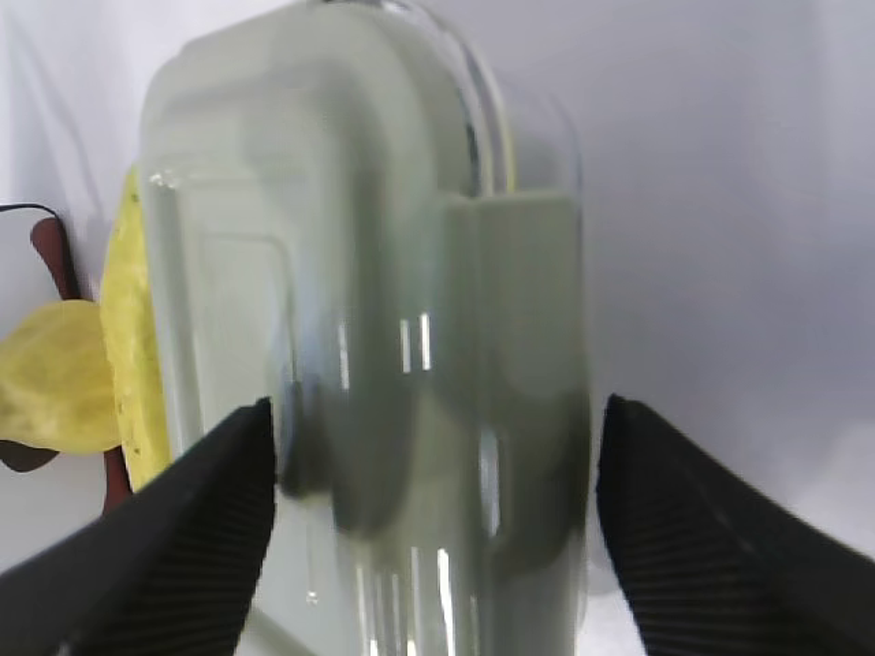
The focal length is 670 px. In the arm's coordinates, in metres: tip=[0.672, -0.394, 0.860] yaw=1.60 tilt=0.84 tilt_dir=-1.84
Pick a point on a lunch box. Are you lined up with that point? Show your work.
Lunch box: pixel (371, 330)
Where the gripper would land if it went straight down: (434, 444)
Error right in the image ≈ 0.004 m
Error up in the image ≈ 0.024 m
Image right, in the arm's axes = (cos(yaw), sin(yaw)) = (cos(1.60), sin(1.60)) = (-0.029, 1.000)
Image up, in the arm's axes = (-sin(yaw), cos(yaw)) = (-1.000, -0.029)
Move = error right × image right + error up × image up = 0.004 × (-0.029, 1.000) + 0.024 × (-1.000, -0.029) = (-0.024, 0.003) m
Goal = tip + move = (0.672, -0.394) + (-0.024, 0.003) = (0.648, -0.391) m
Distance to move = √((-0.024)² + 0.003²) = 0.024 m
Lined up (within 0.02 m)? 0.024 ≥ 0.02, so no
